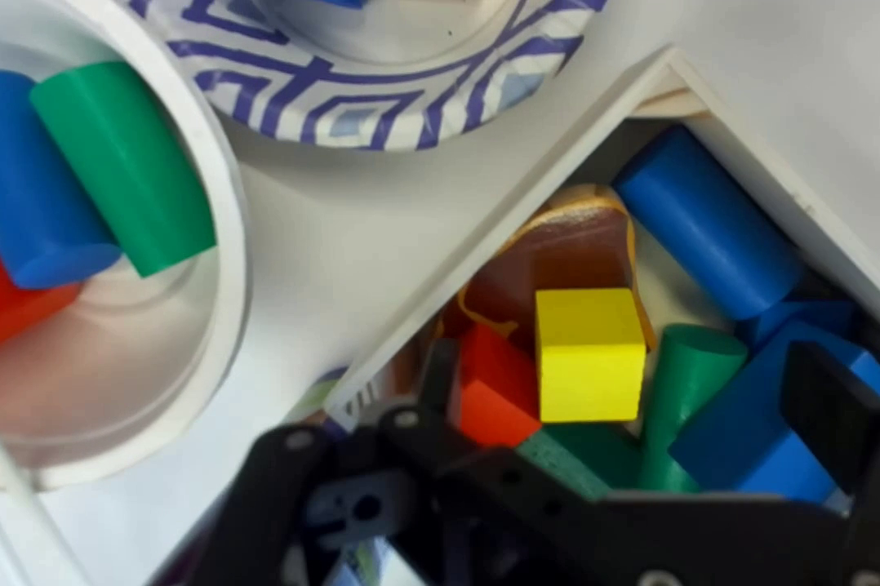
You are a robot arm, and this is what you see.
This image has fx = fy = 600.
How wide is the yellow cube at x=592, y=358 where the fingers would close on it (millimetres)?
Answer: ~31 mm.
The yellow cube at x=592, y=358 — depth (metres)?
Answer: ~0.170 m.
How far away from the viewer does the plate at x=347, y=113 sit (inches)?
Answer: ~6.8 in.
